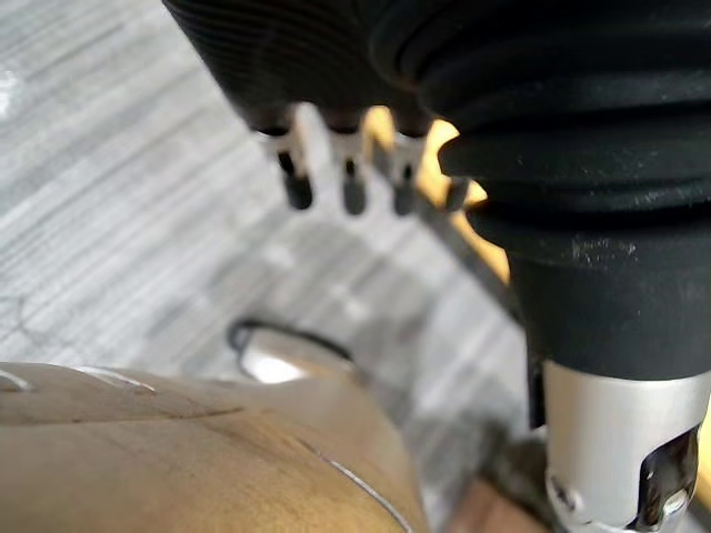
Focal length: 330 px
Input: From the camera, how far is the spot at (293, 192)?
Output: 0.156 meters
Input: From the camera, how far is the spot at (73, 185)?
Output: 0.467 meters
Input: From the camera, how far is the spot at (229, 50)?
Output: 0.068 meters
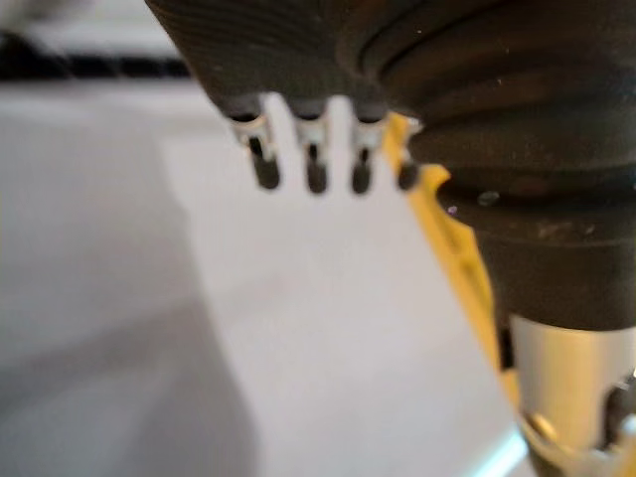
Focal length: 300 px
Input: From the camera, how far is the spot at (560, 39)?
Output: 0.071 meters
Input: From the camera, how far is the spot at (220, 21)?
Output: 0.140 meters
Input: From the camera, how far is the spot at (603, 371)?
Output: 0.185 meters
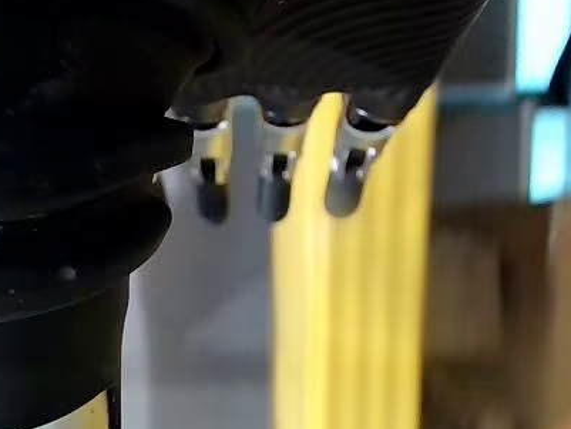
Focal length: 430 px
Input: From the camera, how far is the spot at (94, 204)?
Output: 0.059 meters
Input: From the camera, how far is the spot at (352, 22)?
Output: 0.071 meters
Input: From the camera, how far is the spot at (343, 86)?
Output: 0.086 meters
